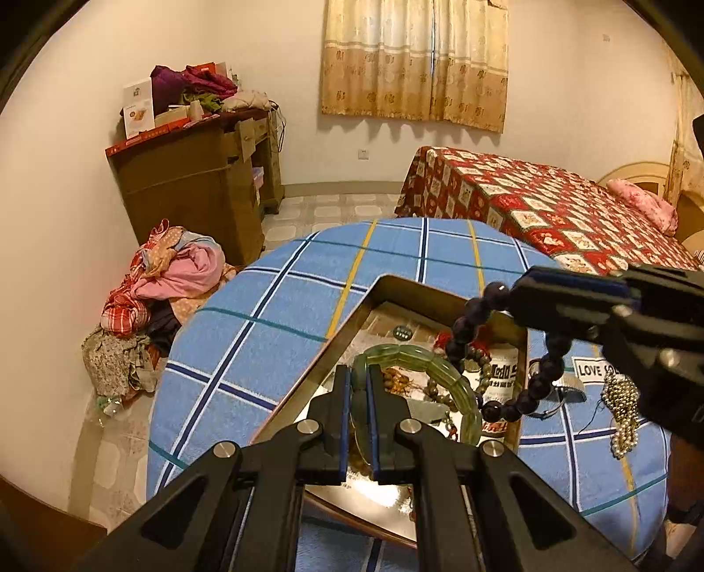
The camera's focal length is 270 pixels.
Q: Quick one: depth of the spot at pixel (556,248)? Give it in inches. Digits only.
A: 17.0
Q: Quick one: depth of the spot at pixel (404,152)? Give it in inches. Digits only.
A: 76.3
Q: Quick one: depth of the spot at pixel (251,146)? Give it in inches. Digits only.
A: 39.4
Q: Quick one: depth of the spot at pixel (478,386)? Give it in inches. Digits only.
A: 8.2
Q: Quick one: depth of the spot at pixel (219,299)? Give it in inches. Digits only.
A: 10.9
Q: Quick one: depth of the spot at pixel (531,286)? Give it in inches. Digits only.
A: 3.5
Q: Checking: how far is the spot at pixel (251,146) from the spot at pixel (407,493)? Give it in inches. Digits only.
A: 50.8
